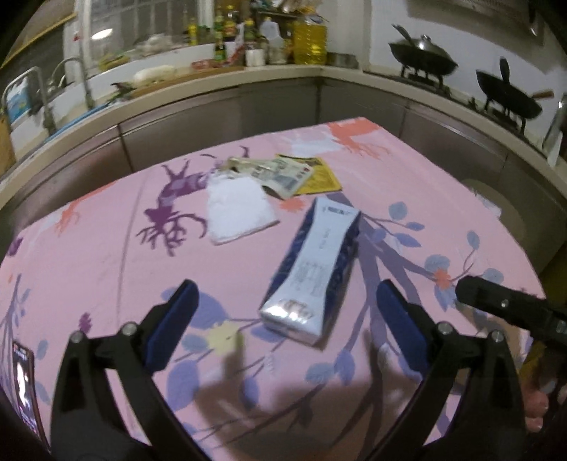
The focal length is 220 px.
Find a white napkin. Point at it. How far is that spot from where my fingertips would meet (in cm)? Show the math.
Where the fingertips would meet: at (286, 282), depth ≈ 13.1 cm
White napkin: at (239, 207), depth ≈ 25.0 cm
Forward = object depth - fingertip depth = 25.0 - 13.1 = 11.9 cm
Right of the fingertips ≈ -5.5 cm
Down from the fingertips ≈ -5.6 cm
Distance = sqrt(forward^2 + right^2 + down^2) = sqrt(11.9^2 + (-5.5)^2 + (-5.6)^2) = 14.3 cm
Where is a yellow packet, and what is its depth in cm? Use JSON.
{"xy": [323, 179], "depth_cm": 30.3}
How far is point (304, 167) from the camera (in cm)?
31.0
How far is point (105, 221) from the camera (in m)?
0.254
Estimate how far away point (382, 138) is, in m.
0.427
